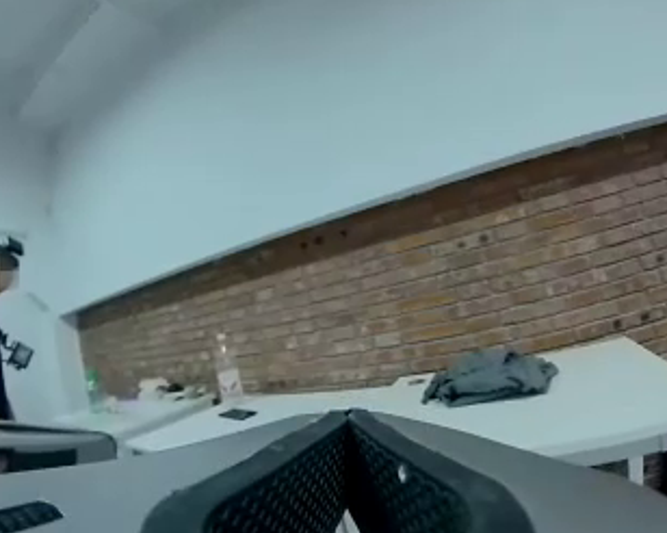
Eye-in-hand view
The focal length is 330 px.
Given 0.54 m, is the garment seen at [490, 375] nearer the camera than that? -> No.
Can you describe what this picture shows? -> A tilted view over the dark textured fingers of a gripper shows white tables with a crumpled dark grey cloth, bottles and other small items in front of a wall that is brick below and white above, with a person partly visible at the left edge.
What is the Euclidean distance between the garment seen at [490, 375] and the surface at [308, 63], in metres? -> 1.38
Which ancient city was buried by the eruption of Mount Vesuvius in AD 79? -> Pompeii was buried by the eruption, along with nearby towns such as Herculaneum.
